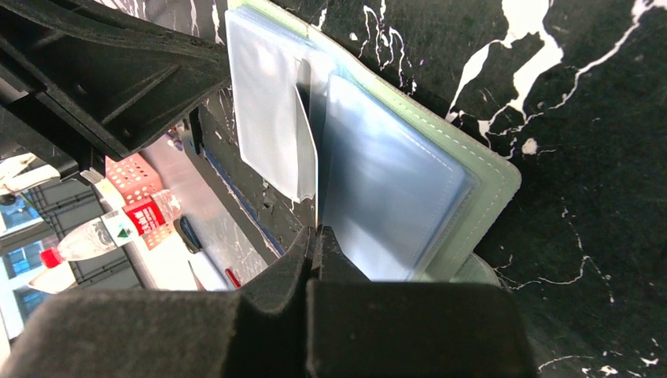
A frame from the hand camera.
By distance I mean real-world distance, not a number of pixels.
[INFO] the spot at (261, 34) / the spot at (222, 53) distance: 5.0 cm
[INFO] the spot at (469, 196) / the spot at (97, 259) distance: 257.7 cm
[INFO] the spot at (93, 98) / the spot at (266, 147) distance: 8.6 cm
[INFO] the spot at (469, 196) range from camera: 10.4 cm
[INFO] camera-nearest of the spot at (266, 147) and the spot at (97, 259): the spot at (266, 147)
[INFO] sensor-to-spot at (261, 34) distance: 15.0 cm
[INFO] the spot at (222, 53) depth: 18.8 cm
